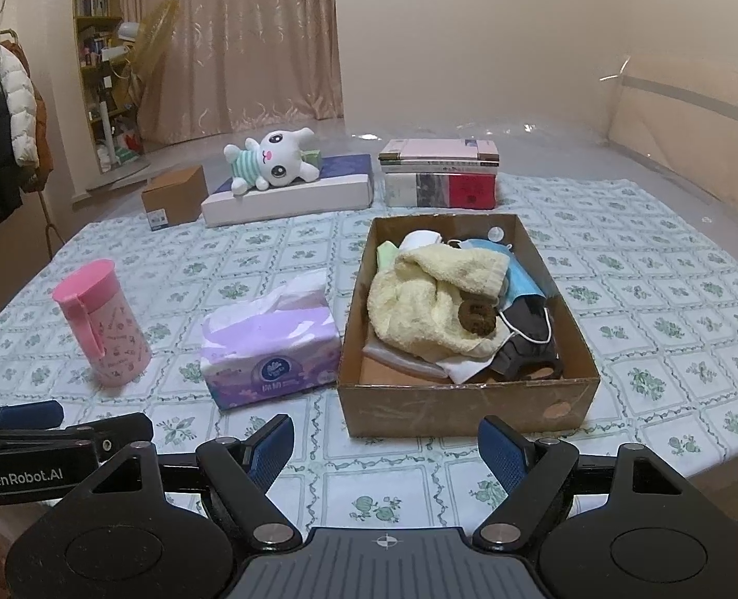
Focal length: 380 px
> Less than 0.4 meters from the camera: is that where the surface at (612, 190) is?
No.
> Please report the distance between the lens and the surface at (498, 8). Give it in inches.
Somewhere near 45.9 inches.
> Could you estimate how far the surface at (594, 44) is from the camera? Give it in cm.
The camera is 119.4 centimeters from the surface at (594, 44).
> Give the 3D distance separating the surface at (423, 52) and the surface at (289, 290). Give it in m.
About 1.371 meters, straight-line.
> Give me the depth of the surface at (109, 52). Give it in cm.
Roughly 129.5 centimeters from the viewpoint.
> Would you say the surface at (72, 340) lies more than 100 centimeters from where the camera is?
No.
